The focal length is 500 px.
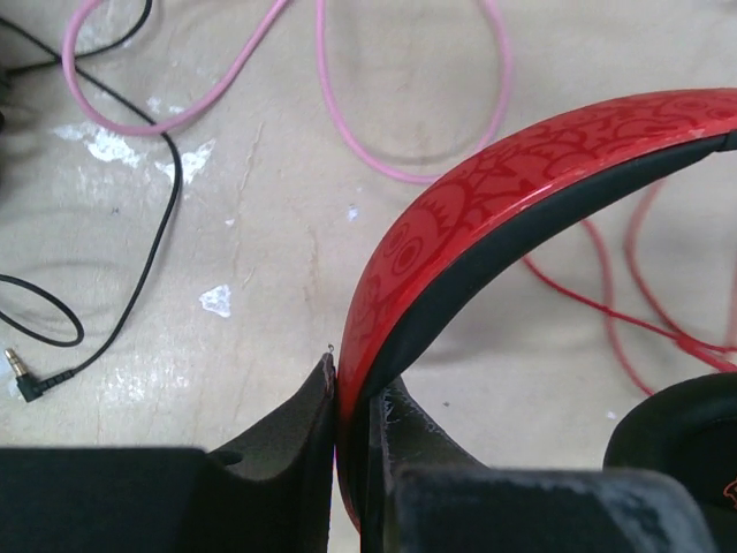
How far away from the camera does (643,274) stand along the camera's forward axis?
30.1 cm

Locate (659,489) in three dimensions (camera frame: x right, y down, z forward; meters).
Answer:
(0.020, 0.015, 0.033)

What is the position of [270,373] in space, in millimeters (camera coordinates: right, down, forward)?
(-54, 54, 276)

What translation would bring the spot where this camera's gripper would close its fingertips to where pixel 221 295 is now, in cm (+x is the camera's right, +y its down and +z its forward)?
(-7.6, -1.6, 11.7)

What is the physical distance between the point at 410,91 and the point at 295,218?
91mm

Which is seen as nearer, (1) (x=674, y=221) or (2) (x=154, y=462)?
(2) (x=154, y=462)

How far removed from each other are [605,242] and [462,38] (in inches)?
5.71

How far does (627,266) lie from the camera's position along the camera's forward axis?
0.30 m

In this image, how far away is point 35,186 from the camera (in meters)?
0.24

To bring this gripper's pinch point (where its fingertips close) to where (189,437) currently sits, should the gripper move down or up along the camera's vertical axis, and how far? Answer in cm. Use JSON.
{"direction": "down", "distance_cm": 6.2}

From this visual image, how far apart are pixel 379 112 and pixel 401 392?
190mm

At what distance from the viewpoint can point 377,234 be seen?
272 millimetres

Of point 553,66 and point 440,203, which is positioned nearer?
point 440,203

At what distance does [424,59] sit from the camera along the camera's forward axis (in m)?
0.26

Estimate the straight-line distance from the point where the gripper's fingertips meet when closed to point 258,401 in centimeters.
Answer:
14.9

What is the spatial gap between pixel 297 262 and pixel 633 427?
0.577 ft

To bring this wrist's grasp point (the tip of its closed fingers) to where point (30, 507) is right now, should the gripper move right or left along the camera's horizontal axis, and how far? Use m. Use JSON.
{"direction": "left", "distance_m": 0.020}

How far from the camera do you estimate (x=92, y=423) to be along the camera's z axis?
10.47 inches

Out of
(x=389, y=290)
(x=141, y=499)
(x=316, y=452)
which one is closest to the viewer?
(x=141, y=499)

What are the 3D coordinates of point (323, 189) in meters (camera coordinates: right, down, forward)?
(-0.024, -0.046, 0.264)

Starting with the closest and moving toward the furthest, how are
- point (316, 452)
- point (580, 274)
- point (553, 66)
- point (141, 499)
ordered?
point (141, 499) < point (316, 452) < point (553, 66) < point (580, 274)

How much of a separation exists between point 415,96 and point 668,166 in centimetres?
19.2

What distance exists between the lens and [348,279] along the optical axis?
27.4 cm

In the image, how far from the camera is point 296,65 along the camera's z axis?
0.25m

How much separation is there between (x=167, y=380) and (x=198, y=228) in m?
0.08

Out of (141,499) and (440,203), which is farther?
(440,203)

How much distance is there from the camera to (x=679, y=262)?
0.30 m
